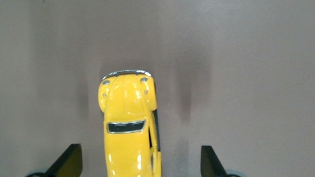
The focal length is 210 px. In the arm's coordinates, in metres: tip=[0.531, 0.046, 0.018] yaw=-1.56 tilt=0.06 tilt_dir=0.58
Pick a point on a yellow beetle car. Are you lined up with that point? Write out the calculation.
Yellow beetle car: at (130, 136)
Spot straight below the gripper: (143, 149)
Error right in the picture: about -0.009 m
Error up in the picture: about 0.015 m
Picture right, in the arm's axes = (cos(yaw), sin(yaw)) = (cos(-1.56), sin(-1.56)) = (0.011, -1.000)
Picture up, in the arm's axes = (-sin(yaw), cos(yaw)) = (1.000, 0.011)
Move = error right * picture right + error up * picture up = -0.009 * (0.011, -1.000) + 0.015 * (1.000, 0.011) = (0.015, 0.009) m
Goal = tip + move = (0.531, 0.046) + (0.015, 0.009) = (0.546, 0.055) m
Distance to move = sqrt(0.015^2 + 0.009^2) = 0.017 m
Lined up (within 0.02 m)? 0.017 < 0.02, so yes
